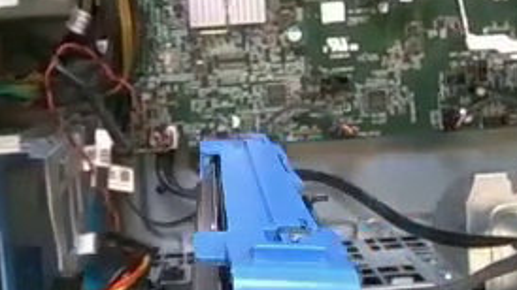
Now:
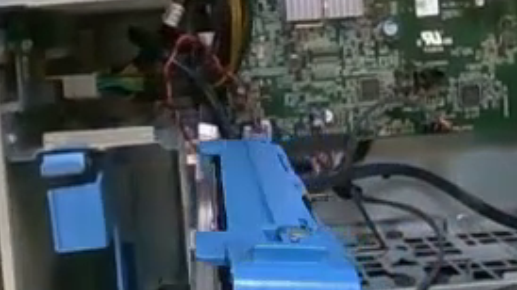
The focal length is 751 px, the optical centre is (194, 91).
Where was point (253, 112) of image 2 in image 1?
[159, 117]
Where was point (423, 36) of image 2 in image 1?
[329, 43]
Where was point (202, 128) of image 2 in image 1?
[99, 135]
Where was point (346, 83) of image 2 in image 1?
[252, 89]
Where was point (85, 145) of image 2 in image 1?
out of view
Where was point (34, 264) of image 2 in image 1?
out of view
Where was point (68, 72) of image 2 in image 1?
out of view
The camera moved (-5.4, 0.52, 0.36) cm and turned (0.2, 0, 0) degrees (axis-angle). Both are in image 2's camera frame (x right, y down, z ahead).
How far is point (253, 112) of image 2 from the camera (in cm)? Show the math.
Match in image 1: (159, 117)
Lens distortion: small
Corrected for the turn = (159, 117) rotated by (-0.2, 0, 0) degrees = (159, 120)
Parallax in x = 159 - 253 = -94 px
Pixels from centre = 159 - 194 = -35 px
Depth = (focal length * move right - pixels from centre * move ahead) / parallax = (751 * (-5.4) - (-35) * 0.36) / (-94) = (-4055.4 - (-12.6)) / (-94) = -4042.8 / (-94) = 43.0 cm
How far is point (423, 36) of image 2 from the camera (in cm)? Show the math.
Match in image 1: (329, 43)
Lens distortion: small
Corrected for the turn = (329, 43) rotated by (-0.2, 0, 0) degrees = (329, 46)
Parallax in x = 329 - 423 = -94 px
Pixels from centre = 329 - 194 = 135 px
Depth = (focal length * move right - pixels from centre * move ahead) / parallax = (751 * (-5.4) - 135 * 0.36) / (-94) = (-4055.4 - 48.6) / (-94) = -4104 / (-94) = 43.7 cm
